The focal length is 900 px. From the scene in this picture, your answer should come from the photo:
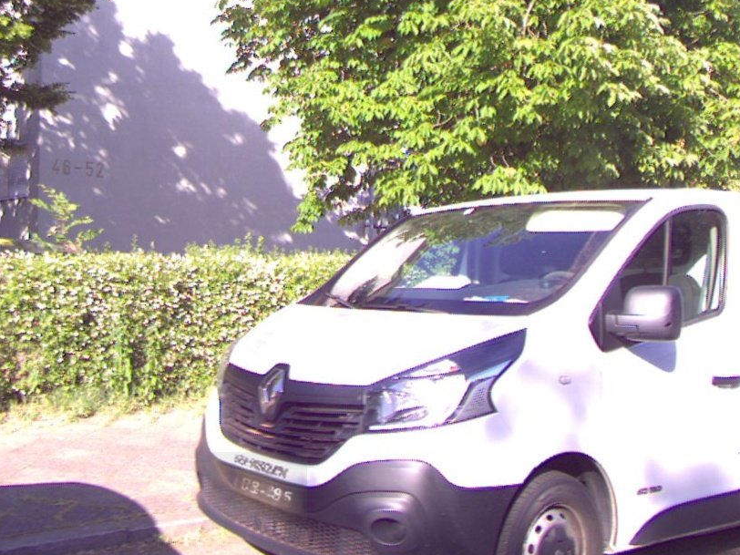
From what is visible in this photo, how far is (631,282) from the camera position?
4103mm

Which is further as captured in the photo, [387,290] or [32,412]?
[32,412]

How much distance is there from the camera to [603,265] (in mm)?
4191

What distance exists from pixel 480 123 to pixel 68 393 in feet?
18.0

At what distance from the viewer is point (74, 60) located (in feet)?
58.0

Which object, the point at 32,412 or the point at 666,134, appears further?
the point at 666,134

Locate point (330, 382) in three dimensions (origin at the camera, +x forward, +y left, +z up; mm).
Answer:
(3840, 177, -429)

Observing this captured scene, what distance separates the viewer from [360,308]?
14.0ft

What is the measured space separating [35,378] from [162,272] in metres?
1.47

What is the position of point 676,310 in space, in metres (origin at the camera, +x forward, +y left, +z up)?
(4.50, -1.39, -0.15)

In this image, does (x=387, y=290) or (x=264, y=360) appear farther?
(x=387, y=290)

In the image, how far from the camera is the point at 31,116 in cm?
1733

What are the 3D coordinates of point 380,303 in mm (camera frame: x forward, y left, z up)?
(4308, -34, -121)

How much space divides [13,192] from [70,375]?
11.7 metres

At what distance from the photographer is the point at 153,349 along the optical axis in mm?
8154

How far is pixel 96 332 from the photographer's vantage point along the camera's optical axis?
779 cm

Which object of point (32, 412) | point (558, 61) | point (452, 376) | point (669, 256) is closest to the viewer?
point (452, 376)

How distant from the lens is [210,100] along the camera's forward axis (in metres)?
19.9

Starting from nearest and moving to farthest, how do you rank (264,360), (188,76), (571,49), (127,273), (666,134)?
1. (264,360)
2. (127,273)
3. (571,49)
4. (666,134)
5. (188,76)

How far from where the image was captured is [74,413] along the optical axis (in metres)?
7.31

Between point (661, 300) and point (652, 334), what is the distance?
0.37 metres

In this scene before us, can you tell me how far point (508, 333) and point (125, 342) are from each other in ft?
16.3

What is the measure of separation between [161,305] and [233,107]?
42.4ft
